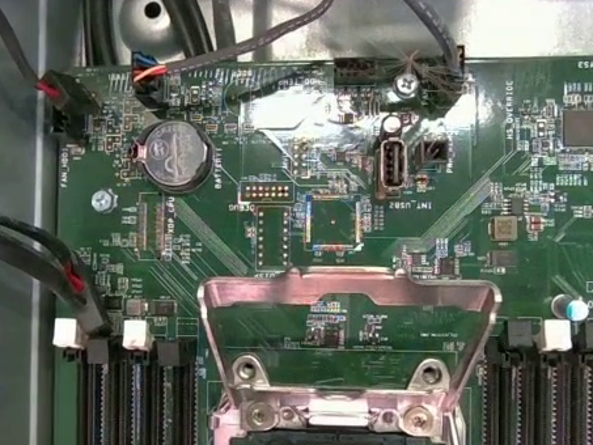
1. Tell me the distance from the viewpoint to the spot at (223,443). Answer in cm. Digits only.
15.4
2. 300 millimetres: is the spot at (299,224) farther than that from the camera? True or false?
false
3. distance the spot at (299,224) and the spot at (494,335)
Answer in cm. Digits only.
6.9
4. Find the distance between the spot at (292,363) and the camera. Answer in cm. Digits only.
15.7
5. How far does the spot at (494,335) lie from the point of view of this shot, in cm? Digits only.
15.7
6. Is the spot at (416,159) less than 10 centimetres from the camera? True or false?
false
